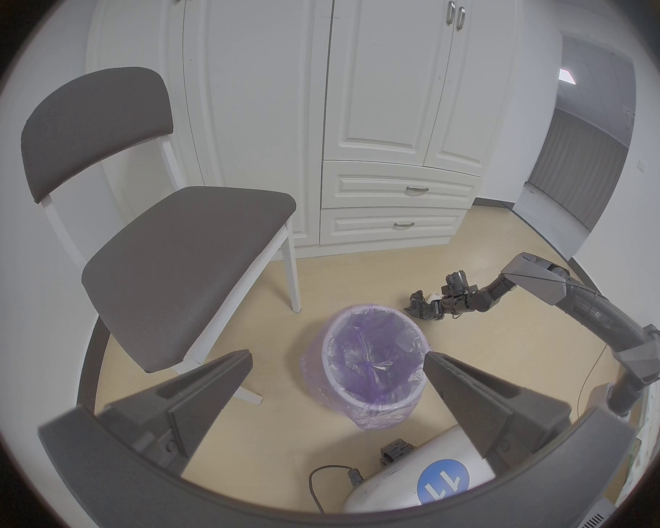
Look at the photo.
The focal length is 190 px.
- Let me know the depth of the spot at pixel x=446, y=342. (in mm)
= 598
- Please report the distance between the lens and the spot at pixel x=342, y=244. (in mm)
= 869
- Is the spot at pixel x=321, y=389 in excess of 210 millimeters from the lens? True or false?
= True
